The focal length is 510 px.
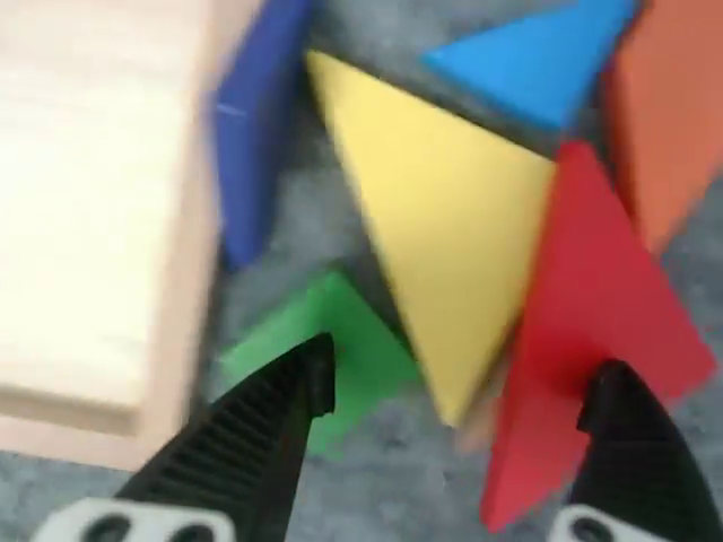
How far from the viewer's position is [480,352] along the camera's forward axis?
4.81 inches

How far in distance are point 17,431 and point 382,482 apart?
3.65 inches

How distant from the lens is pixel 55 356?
0.127 metres

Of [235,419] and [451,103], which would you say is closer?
[235,419]

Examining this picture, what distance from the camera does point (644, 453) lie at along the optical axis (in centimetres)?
8.7

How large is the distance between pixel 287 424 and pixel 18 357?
0.077m

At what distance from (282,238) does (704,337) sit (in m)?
0.112

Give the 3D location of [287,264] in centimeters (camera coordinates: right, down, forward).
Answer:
(-2.1, -0.2, 12.5)

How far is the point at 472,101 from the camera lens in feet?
0.387

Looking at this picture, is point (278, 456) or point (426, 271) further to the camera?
point (426, 271)

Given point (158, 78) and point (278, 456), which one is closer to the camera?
point (278, 456)

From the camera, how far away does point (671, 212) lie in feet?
0.387

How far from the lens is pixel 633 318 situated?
118 mm

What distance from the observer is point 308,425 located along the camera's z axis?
11.3 centimetres

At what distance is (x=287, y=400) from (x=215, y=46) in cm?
7.6

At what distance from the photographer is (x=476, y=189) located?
4.52 inches

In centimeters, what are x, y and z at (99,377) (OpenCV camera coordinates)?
(-6.9, 2.7, 12.9)
